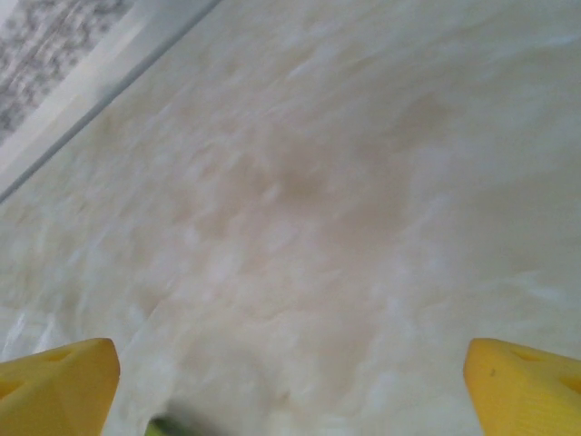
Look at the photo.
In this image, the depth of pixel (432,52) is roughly 0.207 m.
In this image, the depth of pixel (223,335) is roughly 0.244 m.
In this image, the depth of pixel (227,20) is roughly 0.324 m.
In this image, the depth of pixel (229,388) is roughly 0.231 m.
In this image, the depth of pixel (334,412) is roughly 0.190 m.
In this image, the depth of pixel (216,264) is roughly 0.262 m.
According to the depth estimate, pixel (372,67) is 0.227 m from the camera.
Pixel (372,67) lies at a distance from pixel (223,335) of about 0.202 m.
